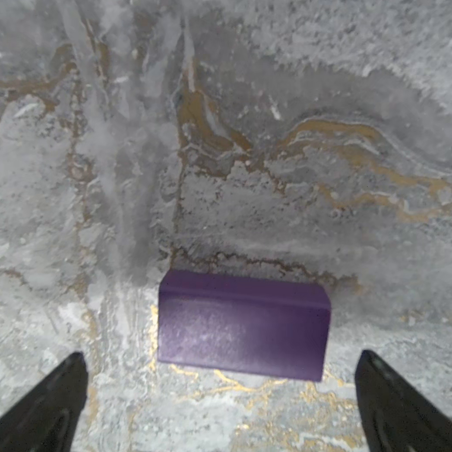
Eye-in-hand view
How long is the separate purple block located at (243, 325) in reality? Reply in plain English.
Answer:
Best guess, 0.060 m.
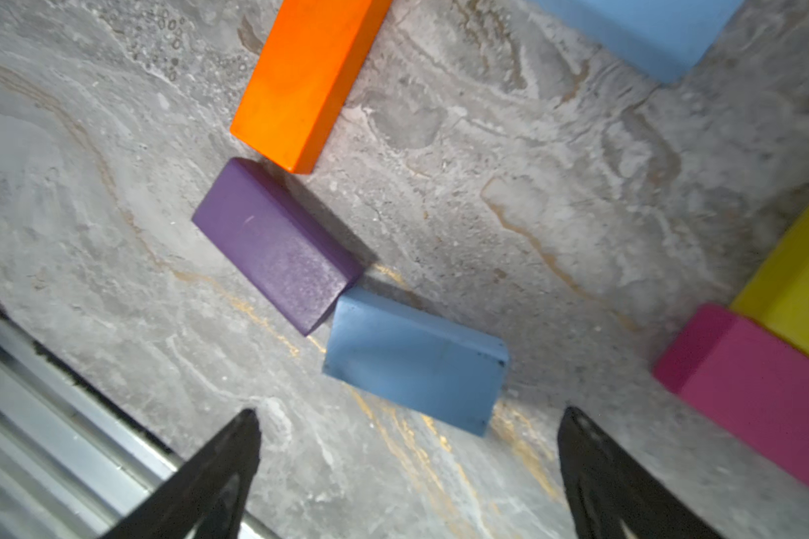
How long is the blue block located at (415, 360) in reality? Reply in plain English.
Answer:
Best guess, 0.060 m.
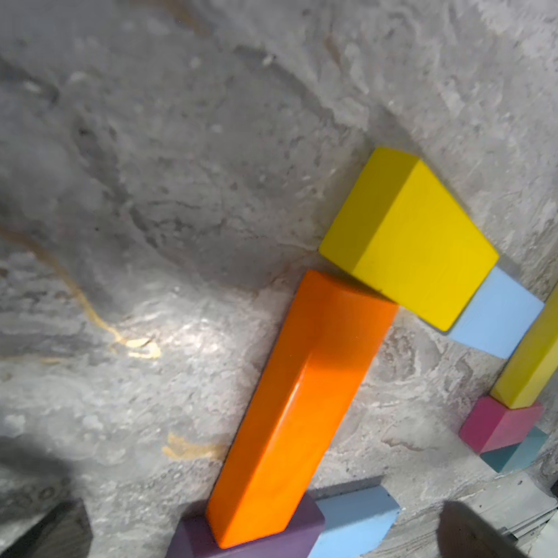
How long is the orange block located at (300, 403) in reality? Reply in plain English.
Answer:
Best guess, 0.093 m.
